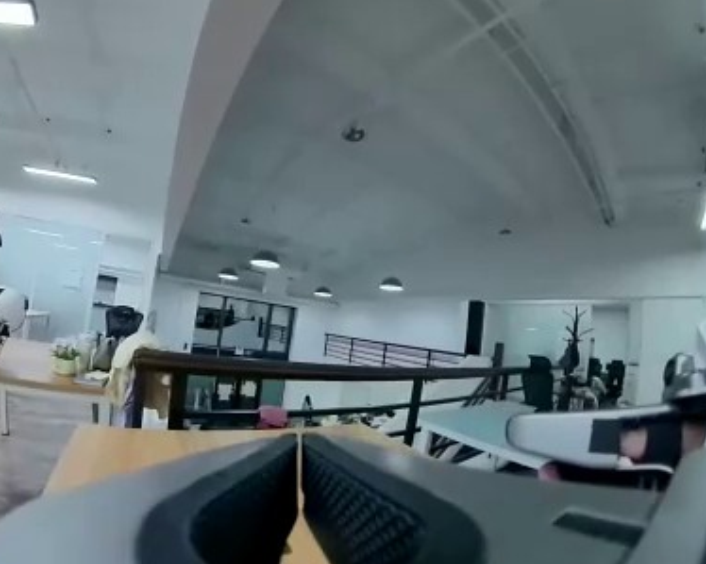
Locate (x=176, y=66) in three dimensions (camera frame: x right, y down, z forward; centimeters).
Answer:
(-176.4, -237.3, 224.3)

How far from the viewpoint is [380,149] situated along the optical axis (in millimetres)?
3434

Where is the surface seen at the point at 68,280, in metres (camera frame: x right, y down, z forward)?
(-4.733, -0.080, 3.313)

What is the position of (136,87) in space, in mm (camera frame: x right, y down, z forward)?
(-2423, -2388, 2363)

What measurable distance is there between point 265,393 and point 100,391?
25.529 feet

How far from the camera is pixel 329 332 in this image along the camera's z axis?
25.157 feet

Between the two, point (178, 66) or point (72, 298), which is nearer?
point (178, 66)

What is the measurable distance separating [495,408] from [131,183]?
20.402 feet

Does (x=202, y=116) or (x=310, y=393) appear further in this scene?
(x=310, y=393)

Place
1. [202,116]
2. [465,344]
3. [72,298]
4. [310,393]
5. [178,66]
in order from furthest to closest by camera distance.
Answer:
[310,393] > [465,344] > [72,298] > [178,66] > [202,116]

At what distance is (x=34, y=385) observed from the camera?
69.4 cm

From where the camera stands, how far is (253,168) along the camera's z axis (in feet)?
12.612

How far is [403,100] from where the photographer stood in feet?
8.694

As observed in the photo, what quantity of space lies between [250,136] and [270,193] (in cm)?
139.8

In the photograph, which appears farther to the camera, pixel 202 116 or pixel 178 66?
pixel 178 66

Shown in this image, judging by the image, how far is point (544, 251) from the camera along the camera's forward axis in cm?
457.7

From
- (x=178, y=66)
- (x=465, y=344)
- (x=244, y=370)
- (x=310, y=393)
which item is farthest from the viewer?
(x=310, y=393)

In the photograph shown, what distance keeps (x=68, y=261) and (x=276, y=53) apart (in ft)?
15.411

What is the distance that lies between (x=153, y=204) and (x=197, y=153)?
427.2 centimetres

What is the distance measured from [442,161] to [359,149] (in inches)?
42.14

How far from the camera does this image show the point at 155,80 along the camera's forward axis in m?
2.347

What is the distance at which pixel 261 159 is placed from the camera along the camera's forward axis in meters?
3.632

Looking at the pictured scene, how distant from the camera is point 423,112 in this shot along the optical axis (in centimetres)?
278.0
